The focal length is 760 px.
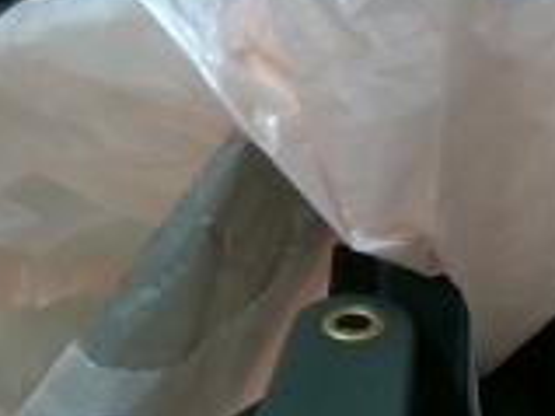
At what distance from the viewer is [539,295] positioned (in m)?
0.077

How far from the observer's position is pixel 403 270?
8.2 cm

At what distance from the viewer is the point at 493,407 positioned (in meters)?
0.080

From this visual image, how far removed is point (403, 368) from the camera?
0.223ft

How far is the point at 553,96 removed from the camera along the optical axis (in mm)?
67

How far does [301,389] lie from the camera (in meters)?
0.066

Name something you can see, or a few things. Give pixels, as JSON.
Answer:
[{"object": "bag", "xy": [504, 50]}]
